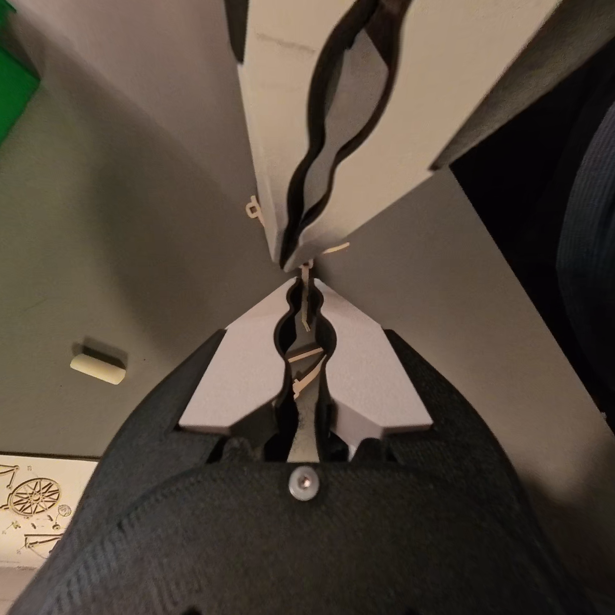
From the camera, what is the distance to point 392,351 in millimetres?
86

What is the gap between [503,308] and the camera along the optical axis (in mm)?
156

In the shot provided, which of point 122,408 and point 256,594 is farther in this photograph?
point 122,408

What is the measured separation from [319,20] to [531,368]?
20.0 cm

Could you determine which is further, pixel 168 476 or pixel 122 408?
pixel 122 408

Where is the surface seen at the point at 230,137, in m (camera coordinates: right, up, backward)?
(-0.042, 0.094, -0.143)

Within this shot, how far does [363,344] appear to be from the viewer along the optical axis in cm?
9.0

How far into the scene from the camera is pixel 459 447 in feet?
0.197

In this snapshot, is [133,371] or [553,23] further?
[133,371]

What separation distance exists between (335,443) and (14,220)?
0.770ft

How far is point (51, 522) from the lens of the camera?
0.577ft

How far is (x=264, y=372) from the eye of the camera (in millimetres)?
79

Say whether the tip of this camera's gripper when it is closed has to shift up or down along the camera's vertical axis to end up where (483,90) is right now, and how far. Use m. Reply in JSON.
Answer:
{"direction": "up", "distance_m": 0.034}

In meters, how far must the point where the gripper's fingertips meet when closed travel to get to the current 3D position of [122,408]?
0.144

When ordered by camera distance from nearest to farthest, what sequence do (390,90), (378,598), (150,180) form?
(378,598) < (390,90) < (150,180)

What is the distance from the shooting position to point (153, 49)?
13.6 cm

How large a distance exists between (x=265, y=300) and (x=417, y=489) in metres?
0.083

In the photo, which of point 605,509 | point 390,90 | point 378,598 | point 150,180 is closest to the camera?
point 378,598

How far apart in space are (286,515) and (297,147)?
8.9 centimetres

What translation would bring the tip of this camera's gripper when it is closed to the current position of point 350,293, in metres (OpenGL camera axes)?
(0.026, -0.007, -0.003)

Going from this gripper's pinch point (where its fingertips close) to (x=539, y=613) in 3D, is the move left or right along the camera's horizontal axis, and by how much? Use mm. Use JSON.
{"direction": "right", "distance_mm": 33}

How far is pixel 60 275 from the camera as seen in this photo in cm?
15.3

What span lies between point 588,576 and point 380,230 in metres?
0.284

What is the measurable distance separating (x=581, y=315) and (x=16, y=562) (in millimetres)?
475

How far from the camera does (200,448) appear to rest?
59 millimetres

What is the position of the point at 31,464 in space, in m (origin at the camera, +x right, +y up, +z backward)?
(-0.182, -0.104, -0.170)

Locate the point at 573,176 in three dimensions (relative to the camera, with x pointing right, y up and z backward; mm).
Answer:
(227, 112, -220)
